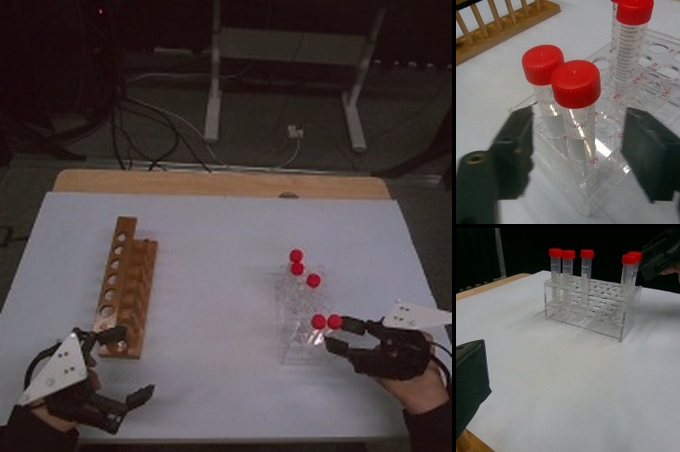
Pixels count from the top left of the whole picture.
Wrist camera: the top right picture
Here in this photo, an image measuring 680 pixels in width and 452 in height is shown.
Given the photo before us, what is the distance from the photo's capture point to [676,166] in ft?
0.237

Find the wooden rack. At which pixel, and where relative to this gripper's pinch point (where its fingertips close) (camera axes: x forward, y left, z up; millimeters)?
(489, 35), offset (252, 147, 146)

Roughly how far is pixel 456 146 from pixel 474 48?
0.639 ft

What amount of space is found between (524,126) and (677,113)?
19.3cm

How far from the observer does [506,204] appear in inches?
6.98

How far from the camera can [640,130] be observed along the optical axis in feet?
0.276

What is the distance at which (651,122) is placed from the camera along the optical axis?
0.277 feet

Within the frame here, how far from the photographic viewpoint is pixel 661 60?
174mm

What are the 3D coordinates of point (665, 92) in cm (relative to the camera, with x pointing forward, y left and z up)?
(14.9, -7.0, 1.4)

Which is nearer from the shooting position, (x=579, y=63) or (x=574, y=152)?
(x=579, y=63)

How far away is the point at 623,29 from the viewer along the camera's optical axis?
132 millimetres

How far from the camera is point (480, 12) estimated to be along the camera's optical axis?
48.3 centimetres

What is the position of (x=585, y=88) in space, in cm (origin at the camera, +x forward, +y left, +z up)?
(8.0, -0.7, 0.9)

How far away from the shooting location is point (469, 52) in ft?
1.122

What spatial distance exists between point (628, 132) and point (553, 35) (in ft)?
1.017

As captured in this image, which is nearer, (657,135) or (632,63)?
(657,135)

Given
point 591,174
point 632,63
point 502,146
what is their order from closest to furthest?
point 502,146 < point 591,174 < point 632,63

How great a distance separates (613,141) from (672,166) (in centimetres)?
5.6
